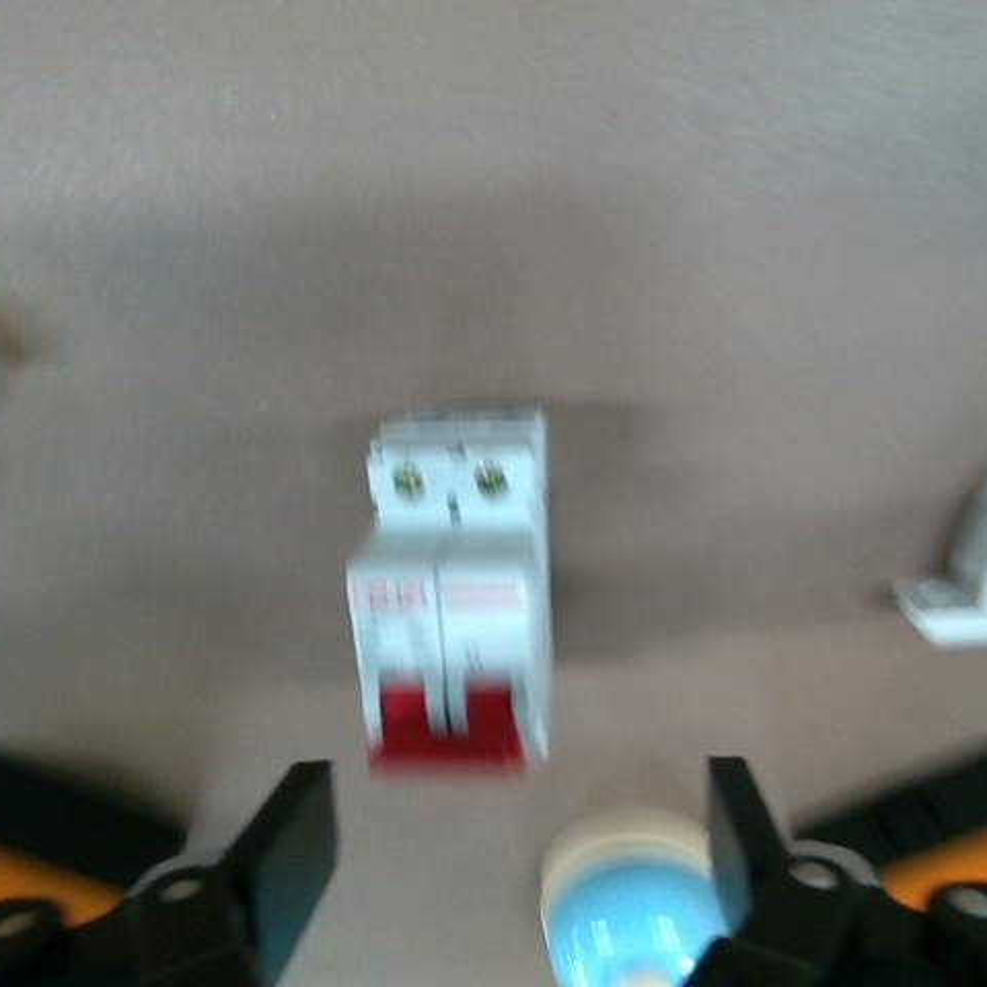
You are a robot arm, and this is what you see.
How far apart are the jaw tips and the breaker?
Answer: Around 1.9 inches
